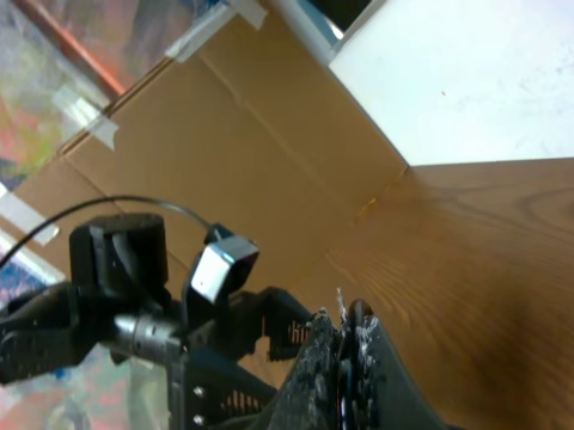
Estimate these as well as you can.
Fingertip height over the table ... 27.3 cm
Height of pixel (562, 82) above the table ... 12.2 cm
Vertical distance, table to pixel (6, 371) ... 32.4 cm
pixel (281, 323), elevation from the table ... 19.1 cm
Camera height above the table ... 32.2 cm
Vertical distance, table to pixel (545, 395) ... 0.0 cm
